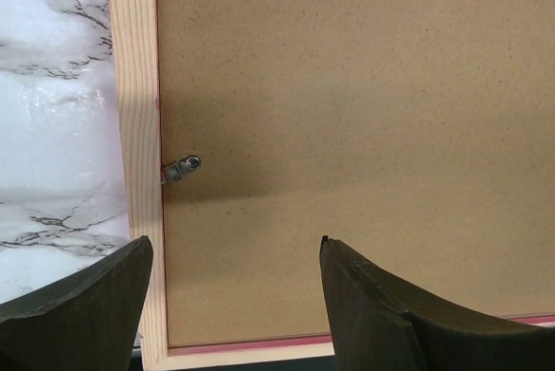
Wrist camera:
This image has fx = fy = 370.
Would you say the small metal clip near (174, 171) is left or right of the gripper?
A. left B. right
A.
Sideways move to line up with the brown backing board near (367, 107), please.
A. right 61 millimeters B. left 61 millimeters
A.
